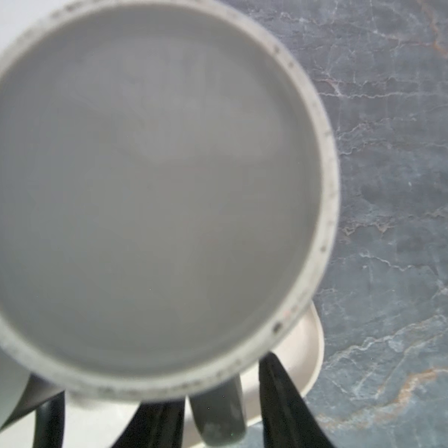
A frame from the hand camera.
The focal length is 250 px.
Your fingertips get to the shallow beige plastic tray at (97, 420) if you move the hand 0.072 metres left, 0.075 metres down and 0.021 metres forward.
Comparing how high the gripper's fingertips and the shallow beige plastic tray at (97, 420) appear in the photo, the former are higher.
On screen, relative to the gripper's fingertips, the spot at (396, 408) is lower.
